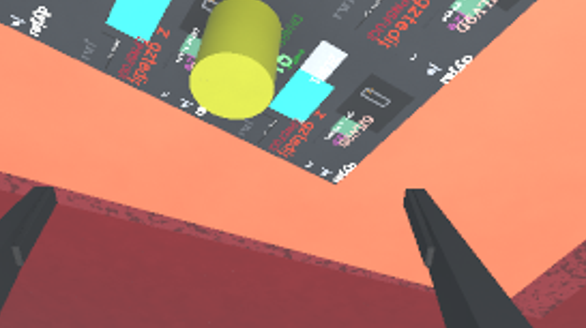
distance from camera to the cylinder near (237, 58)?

22.8 cm.

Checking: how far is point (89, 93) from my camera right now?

33.9 cm.

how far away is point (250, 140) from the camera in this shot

32.6 cm.

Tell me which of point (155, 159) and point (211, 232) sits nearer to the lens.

Point (155, 159).

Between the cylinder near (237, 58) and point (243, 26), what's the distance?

2.1 cm.

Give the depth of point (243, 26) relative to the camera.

24.0 cm.

